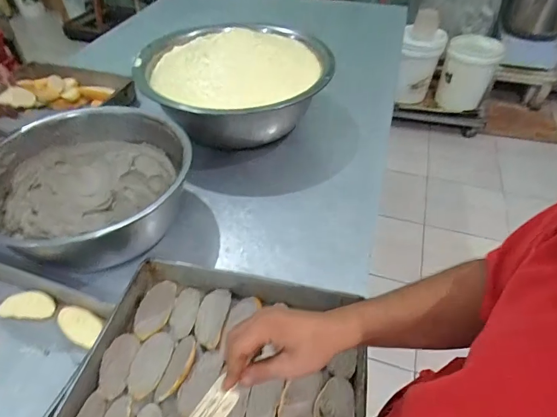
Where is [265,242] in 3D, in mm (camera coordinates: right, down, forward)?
(-25, 66, 721)

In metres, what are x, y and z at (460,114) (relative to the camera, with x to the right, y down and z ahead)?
(1.028, -0.530, 2.253)

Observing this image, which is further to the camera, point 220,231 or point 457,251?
point 457,251

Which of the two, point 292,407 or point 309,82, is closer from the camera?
point 292,407

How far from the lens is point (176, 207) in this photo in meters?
0.77

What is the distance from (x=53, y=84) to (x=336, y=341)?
1049mm

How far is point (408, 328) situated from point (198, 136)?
635mm

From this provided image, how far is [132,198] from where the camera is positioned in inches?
28.96

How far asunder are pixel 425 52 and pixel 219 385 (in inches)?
86.82

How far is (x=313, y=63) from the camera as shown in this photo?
1.00 m

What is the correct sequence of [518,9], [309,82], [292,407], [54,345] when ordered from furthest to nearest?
1. [518,9]
2. [309,82]
3. [54,345]
4. [292,407]

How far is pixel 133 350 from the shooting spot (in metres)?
0.54

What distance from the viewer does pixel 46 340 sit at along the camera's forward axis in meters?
0.56

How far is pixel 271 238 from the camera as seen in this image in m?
0.73

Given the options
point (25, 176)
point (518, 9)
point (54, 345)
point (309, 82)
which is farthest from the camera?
point (518, 9)

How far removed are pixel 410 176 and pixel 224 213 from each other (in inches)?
58.69

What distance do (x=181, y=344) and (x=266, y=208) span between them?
0.32 meters

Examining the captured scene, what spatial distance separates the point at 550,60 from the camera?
7.721 feet

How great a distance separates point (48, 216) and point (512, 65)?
2512mm

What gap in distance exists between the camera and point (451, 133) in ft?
7.50

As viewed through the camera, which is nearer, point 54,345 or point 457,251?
point 54,345

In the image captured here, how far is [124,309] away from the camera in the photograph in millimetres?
573

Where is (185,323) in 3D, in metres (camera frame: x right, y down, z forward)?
(-0.144, 0.178, 0.577)
